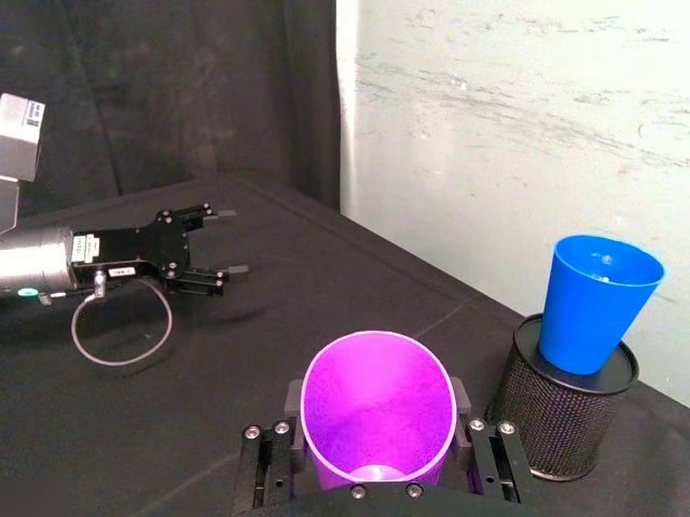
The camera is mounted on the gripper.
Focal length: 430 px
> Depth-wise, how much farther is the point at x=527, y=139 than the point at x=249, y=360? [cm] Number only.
26.6
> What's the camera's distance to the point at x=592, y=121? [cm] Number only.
60.2
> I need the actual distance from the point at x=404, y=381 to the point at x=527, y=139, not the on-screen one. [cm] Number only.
64.4
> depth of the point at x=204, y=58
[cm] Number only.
75.8
